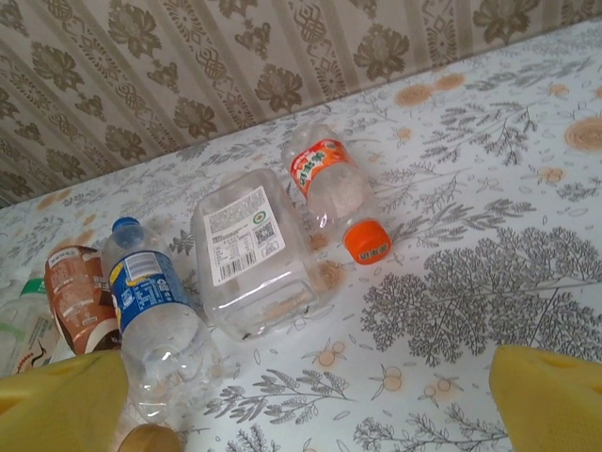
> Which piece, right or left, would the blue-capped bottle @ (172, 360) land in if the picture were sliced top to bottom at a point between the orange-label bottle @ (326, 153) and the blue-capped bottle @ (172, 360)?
left
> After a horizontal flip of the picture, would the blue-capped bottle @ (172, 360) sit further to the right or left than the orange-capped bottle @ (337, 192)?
right
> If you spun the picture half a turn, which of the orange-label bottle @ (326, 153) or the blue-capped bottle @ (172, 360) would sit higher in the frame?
the blue-capped bottle
